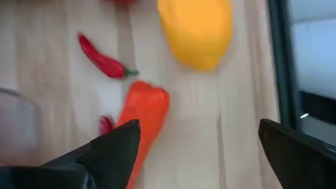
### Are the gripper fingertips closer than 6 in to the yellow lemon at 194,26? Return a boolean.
true

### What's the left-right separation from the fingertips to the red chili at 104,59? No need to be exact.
0.08 m left

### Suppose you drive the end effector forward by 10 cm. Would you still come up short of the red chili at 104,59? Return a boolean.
false

